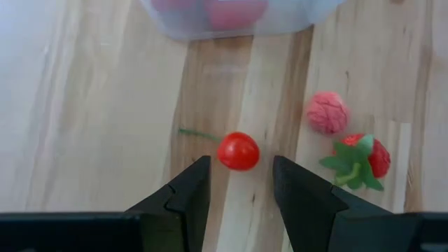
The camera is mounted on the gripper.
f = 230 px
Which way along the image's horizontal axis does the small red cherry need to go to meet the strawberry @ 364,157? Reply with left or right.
Right.
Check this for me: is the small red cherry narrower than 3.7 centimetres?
Yes.
